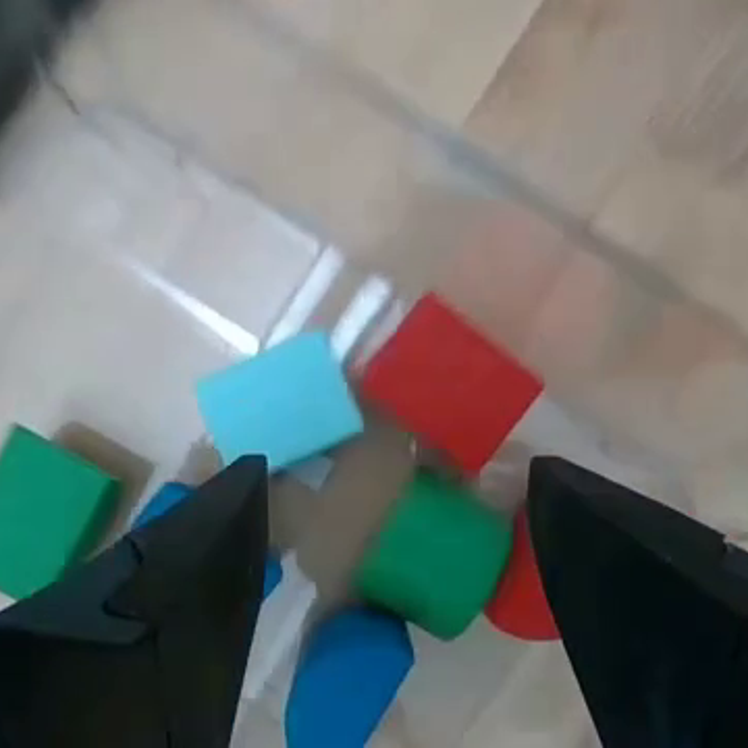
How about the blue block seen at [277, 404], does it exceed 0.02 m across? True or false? true
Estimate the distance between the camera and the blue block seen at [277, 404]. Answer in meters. 0.172
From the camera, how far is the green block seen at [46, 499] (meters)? 0.172
